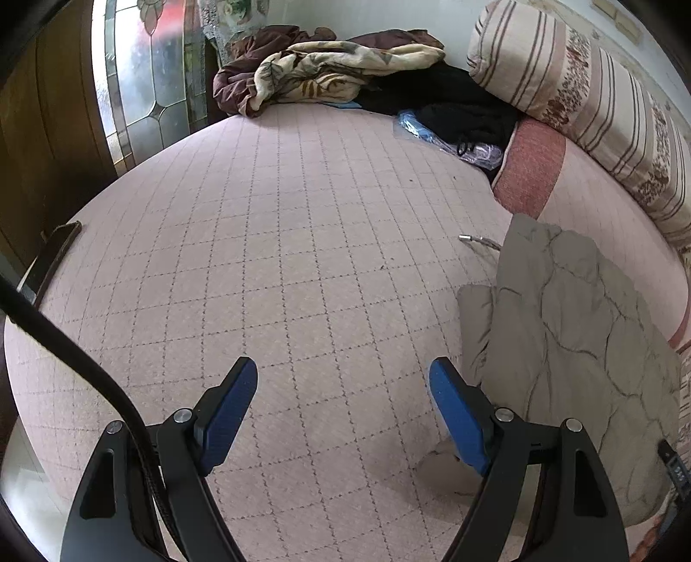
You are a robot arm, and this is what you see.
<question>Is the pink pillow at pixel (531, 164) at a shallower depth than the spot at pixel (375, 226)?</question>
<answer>no</answer>
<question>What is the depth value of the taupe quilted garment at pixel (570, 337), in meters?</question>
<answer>0.149</answer>
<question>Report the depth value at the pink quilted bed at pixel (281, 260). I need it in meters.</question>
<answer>0.251</answer>
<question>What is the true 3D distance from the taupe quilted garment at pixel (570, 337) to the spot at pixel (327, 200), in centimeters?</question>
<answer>29.9</answer>
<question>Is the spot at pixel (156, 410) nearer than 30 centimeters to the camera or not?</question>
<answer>yes</answer>
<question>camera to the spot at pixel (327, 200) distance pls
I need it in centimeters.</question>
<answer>31.6</answer>
